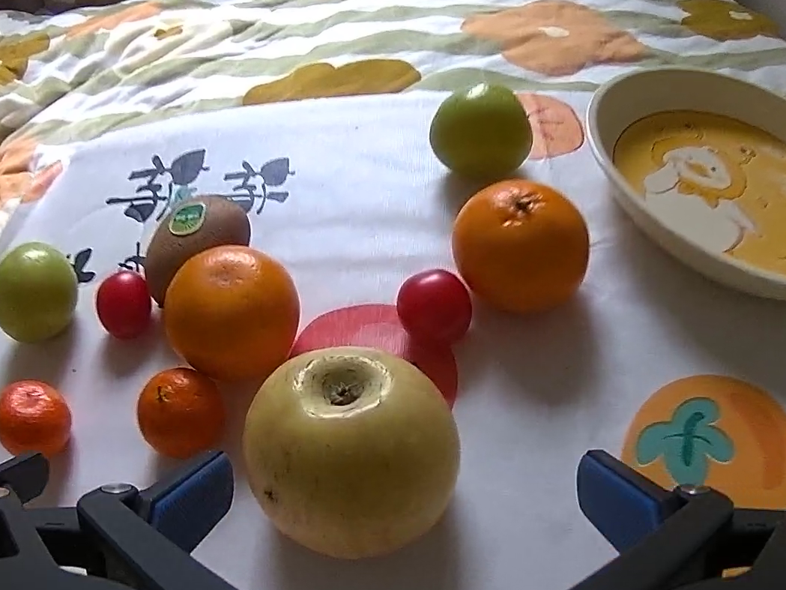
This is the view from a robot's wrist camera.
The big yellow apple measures 6.9 cm across.
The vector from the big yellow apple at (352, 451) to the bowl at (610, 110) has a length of 26.1 cm.
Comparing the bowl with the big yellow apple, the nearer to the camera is the big yellow apple.
